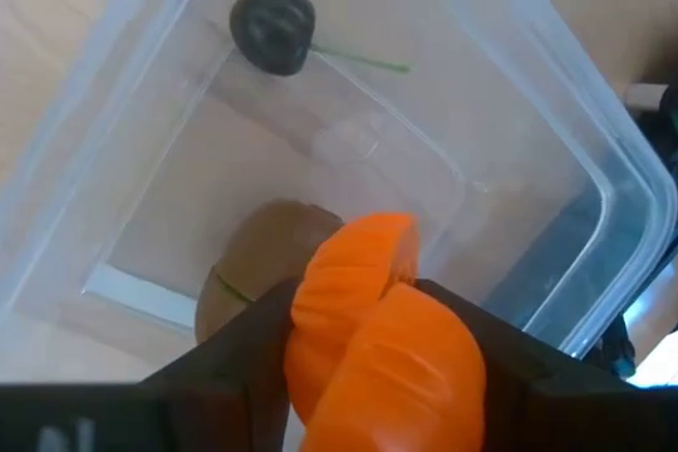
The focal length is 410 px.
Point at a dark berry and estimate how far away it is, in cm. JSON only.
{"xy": [274, 29], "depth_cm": 13.6}
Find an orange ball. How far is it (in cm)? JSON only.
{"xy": [383, 328], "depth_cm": 6.7}
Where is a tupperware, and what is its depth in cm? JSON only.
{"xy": [578, 165], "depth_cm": 20.6}
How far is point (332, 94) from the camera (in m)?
0.15
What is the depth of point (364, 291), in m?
0.07
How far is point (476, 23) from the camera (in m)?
0.16
